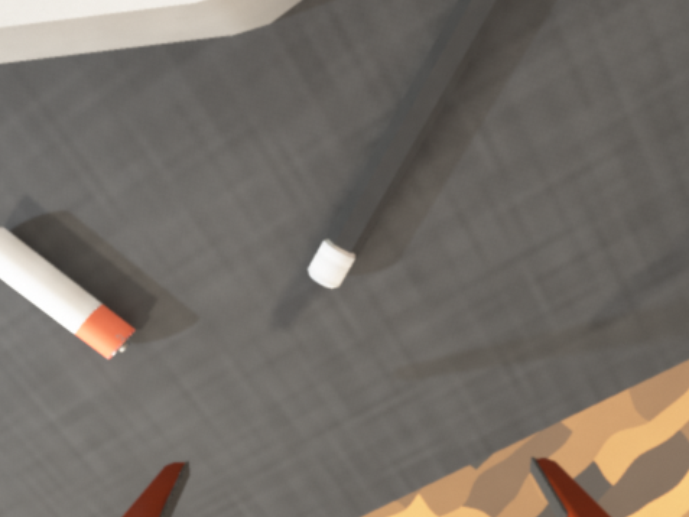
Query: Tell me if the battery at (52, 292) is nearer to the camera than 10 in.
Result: Yes
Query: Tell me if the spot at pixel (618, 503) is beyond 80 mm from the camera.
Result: Yes
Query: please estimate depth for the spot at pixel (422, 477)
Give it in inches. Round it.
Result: Estimated at 6 in.
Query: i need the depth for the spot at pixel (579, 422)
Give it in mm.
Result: Roughly 156 mm from the viewpoint.
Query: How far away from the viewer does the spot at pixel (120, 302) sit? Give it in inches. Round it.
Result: It's 6 in away.
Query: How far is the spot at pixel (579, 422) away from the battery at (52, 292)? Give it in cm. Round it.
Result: It comes to 16 cm.
